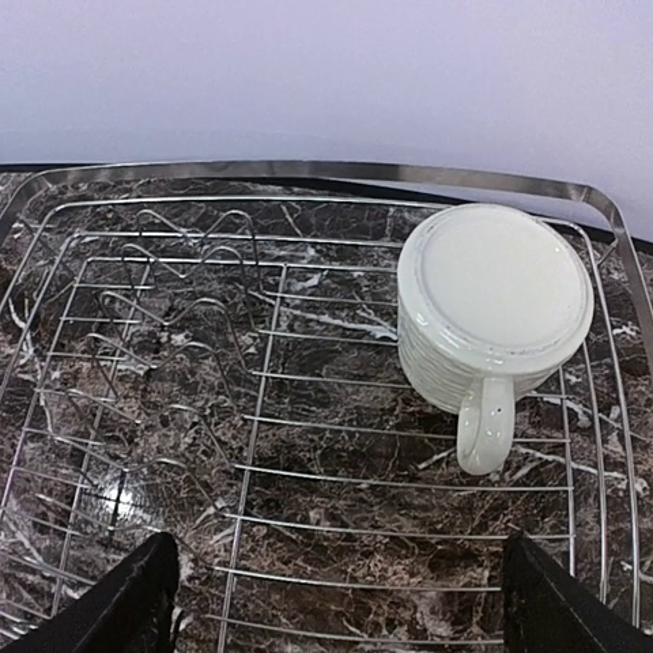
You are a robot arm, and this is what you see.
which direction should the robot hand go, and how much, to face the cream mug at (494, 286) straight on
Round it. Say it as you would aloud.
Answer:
right seven centimetres; up one centimetre
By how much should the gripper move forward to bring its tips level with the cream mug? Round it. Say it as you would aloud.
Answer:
fourteen centimetres
